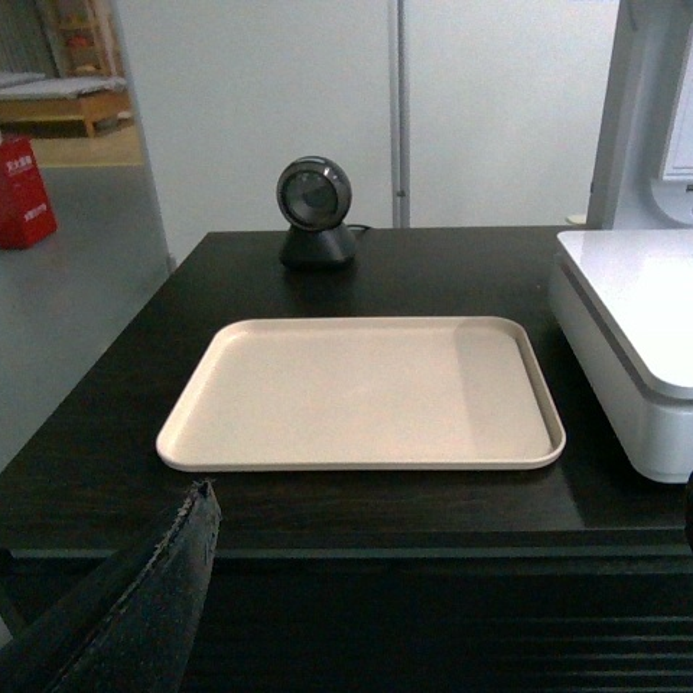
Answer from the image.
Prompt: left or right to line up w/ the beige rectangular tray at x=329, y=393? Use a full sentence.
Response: Relative to the end effector, the beige rectangular tray at x=329, y=393 falls on the left.

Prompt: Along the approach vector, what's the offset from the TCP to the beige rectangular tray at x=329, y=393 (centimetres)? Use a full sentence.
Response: The along-axis distance from the fingertips to the beige rectangular tray at x=329, y=393 works out to 34 centimetres.

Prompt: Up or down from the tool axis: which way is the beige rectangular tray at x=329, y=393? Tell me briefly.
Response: It's down.

